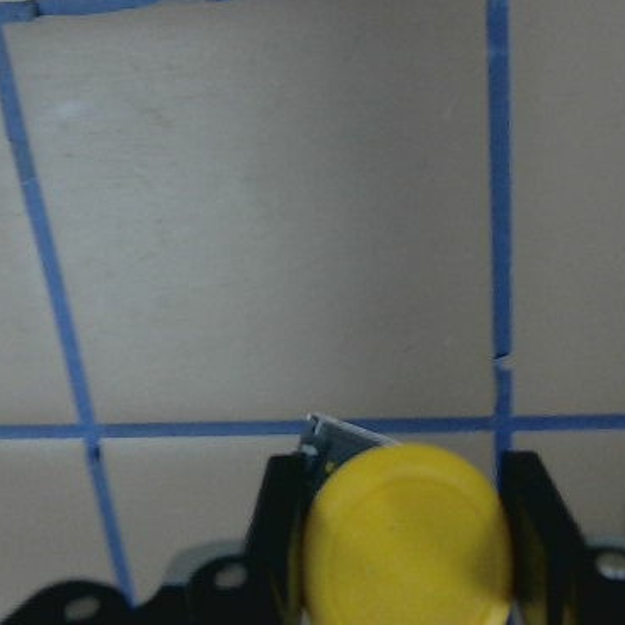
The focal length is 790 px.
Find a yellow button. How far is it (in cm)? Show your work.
Location: (404, 527)
Endpoints: (305, 534), (508, 534)
Apparent size = 508 − 305 = 203 px
Real size ≈ 3.7 cm
Distance = focal length × real size / apparent size = 790 × 3.7 / 203 = 14.4 cm
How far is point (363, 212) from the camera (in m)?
0.393
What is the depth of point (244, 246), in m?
0.408
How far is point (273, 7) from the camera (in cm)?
36.0
